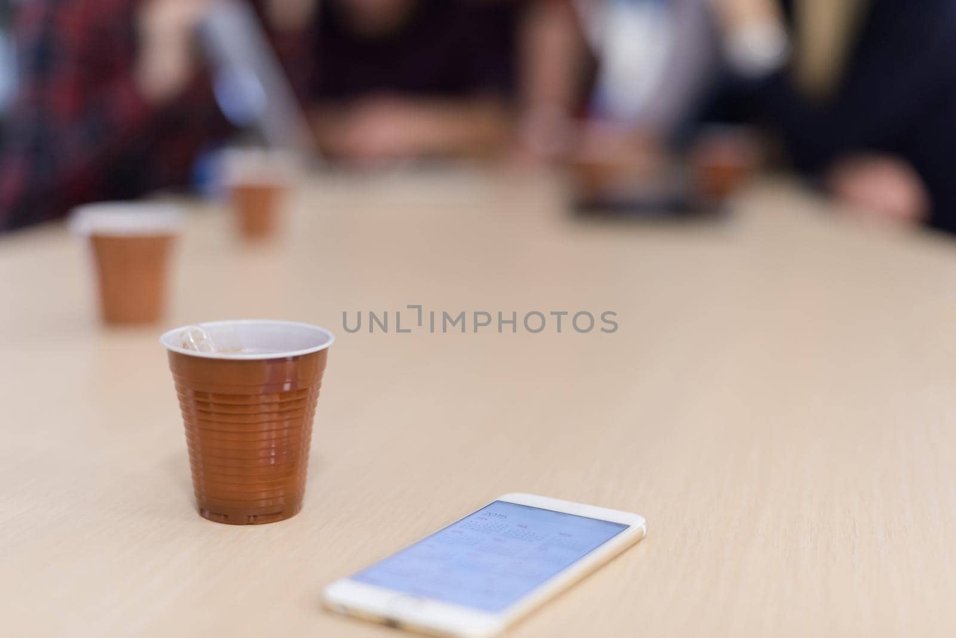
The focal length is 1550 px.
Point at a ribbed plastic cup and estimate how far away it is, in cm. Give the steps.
Location: (250, 414)
Opposite edges: (244, 524), (251, 320)
Apparent span = √((251 - 244)² + (524 - 320)²) = 204 px
Real span ≈ 8.2 cm
Distance from the camera = focal length × real span / apparent span = 1550 × 8.2 / 204 = 62.3 cm
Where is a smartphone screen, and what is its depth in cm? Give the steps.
Location: (490, 556)
Opposite edges: (351, 579), (626, 525)
Apparent span = √((626 - 351)² + (579 - 525)²) = 280 px
Real span ≈ 10.7 cm
Distance from the camera = focal length × real span / apparent span = 1550 × 10.7 / 280 = 59.2 cm
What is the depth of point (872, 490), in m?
0.691
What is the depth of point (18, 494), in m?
0.658
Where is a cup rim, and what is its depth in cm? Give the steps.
Location: (246, 355)
Opposite edges: (160, 342), (334, 338)
Apparent span = √((334 - 160)² + (342 - 338)²) = 174 px
Real span ≈ 7.1 cm
Distance from the camera = focal length × real span / apparent span = 1550 × 7.1 / 174 = 63.2 cm
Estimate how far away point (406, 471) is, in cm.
70.8
